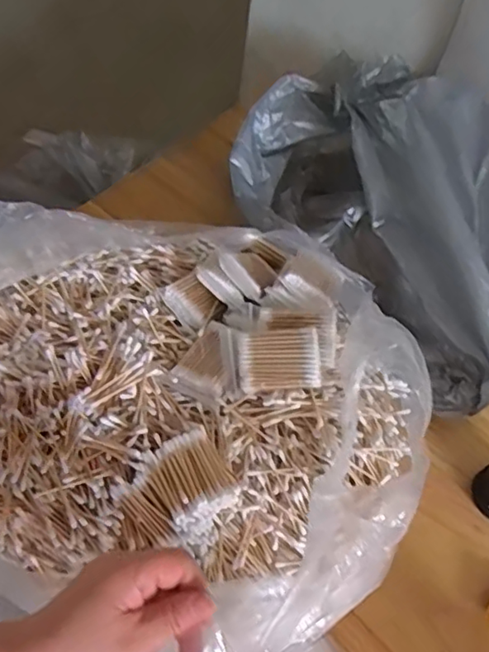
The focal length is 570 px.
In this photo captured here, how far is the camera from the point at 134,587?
0.32 metres

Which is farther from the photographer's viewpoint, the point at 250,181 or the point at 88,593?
the point at 250,181

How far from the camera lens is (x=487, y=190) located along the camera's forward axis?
2.260 ft

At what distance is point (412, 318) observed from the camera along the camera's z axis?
677 mm

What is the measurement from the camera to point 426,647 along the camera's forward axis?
54.1 centimetres

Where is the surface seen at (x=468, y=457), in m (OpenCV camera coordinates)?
(0.258, 0.154, 0.667)

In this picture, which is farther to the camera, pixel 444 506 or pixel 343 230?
pixel 343 230

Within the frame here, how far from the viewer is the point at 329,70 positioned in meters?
0.84

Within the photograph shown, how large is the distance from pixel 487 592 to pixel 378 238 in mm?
407

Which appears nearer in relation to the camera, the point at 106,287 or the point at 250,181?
the point at 106,287

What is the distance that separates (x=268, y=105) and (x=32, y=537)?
1.985 feet

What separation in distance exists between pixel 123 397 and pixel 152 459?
0.07 meters

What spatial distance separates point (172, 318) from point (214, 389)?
0.338ft

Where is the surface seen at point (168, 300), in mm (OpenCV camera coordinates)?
(-79, -25, 583)

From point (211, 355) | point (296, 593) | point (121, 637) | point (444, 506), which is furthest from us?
point (444, 506)

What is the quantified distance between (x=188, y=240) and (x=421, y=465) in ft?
1.11

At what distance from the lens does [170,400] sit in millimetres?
531

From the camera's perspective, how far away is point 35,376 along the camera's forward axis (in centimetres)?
48.8

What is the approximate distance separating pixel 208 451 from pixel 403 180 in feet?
1.33

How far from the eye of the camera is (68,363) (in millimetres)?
524

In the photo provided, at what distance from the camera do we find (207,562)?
1.506ft

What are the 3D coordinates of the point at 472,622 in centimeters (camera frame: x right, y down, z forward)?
(22.1, 29.0, 54.7)

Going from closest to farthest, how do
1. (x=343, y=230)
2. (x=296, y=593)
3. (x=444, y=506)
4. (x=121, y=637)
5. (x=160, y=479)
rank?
(x=121, y=637), (x=296, y=593), (x=160, y=479), (x=444, y=506), (x=343, y=230)
